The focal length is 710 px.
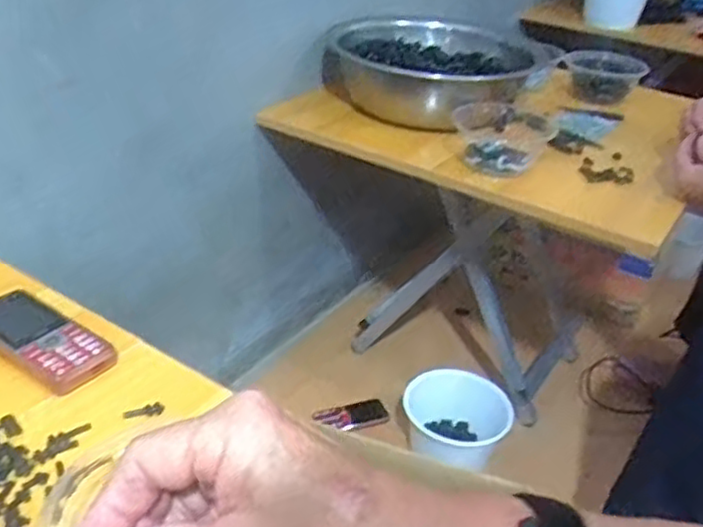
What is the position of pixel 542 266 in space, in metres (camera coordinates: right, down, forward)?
(0.424, 0.008, 1.592)

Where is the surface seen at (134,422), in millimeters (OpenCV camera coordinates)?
(-157, 115, 512)

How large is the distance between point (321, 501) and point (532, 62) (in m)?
1.031

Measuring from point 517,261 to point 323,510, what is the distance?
142.8cm

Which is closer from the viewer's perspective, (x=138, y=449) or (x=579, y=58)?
(x=138, y=449)

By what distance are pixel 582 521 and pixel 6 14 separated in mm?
697

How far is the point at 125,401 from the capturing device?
1.728ft

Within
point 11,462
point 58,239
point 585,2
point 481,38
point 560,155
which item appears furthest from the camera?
point 585,2

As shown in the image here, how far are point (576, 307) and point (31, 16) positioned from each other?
1277mm

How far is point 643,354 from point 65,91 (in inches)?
46.31

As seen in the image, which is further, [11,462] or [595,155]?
[595,155]

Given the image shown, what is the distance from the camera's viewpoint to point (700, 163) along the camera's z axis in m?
0.929

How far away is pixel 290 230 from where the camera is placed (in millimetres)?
1270

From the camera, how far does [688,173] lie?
0.926 metres

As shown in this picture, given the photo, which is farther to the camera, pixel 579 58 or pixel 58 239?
pixel 579 58

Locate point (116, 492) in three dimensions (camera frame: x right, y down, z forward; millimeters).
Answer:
(-92, 89, 275)

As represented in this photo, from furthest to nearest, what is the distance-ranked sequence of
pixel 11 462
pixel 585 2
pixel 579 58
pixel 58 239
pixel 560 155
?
pixel 585 2
pixel 579 58
pixel 560 155
pixel 58 239
pixel 11 462

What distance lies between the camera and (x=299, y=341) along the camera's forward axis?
1394mm

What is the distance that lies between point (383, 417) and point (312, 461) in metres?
1.028

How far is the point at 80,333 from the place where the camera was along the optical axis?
565 mm

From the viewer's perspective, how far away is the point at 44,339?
21.85 inches

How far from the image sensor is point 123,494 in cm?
27.6

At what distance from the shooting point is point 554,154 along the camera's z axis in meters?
1.034
